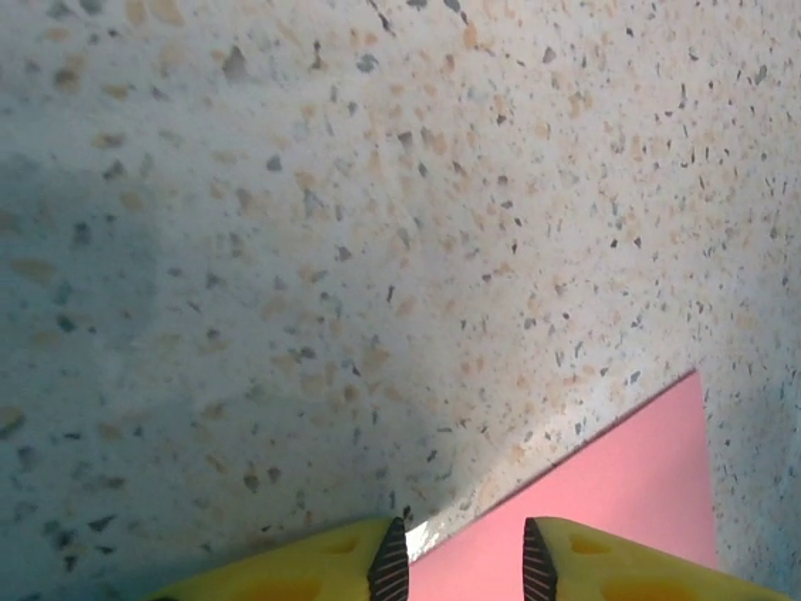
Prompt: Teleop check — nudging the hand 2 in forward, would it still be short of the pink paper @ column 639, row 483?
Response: nope

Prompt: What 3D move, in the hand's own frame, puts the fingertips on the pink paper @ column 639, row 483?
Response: 1.7 in to the right / 0.8 in down / 1.5 in forward

